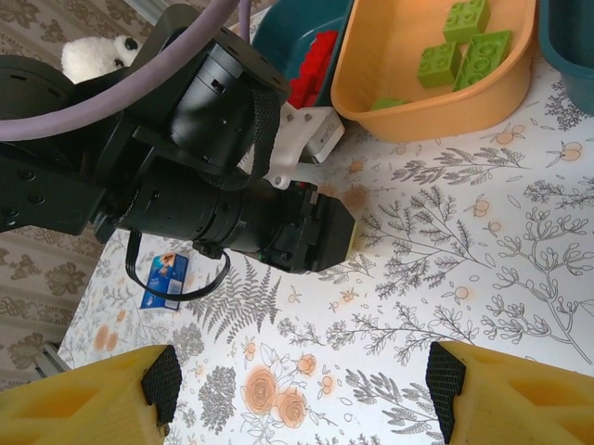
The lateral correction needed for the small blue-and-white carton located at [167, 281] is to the left.
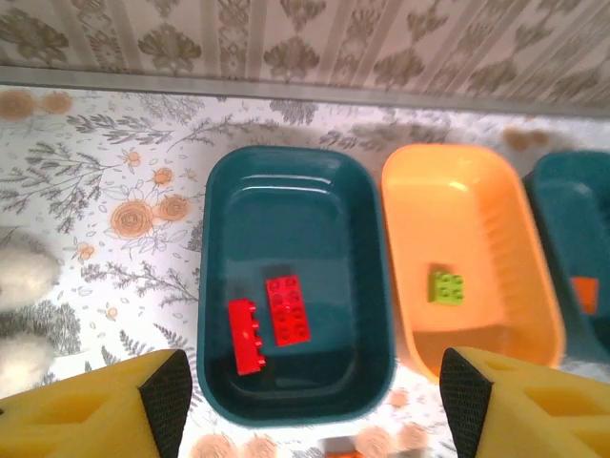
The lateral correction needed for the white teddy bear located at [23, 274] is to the left.
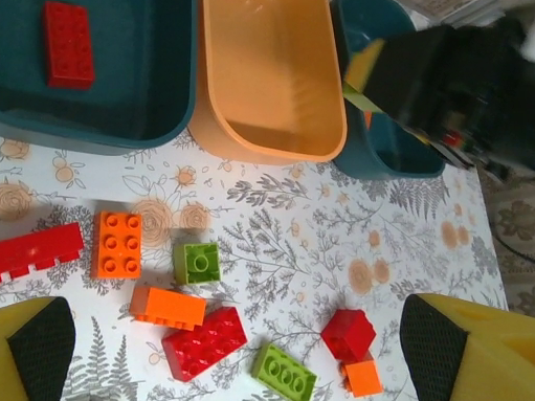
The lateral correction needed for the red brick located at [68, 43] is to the left.
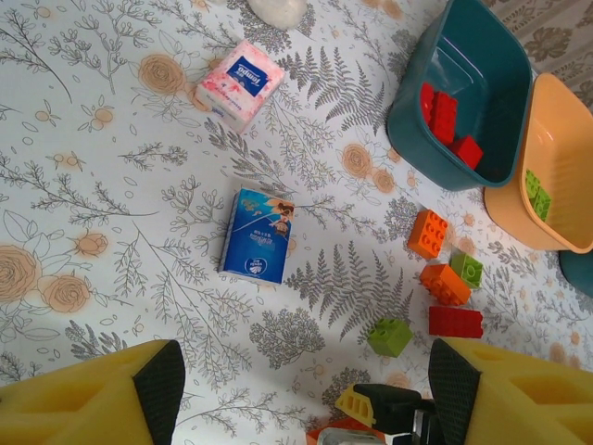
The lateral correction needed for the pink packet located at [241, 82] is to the left.
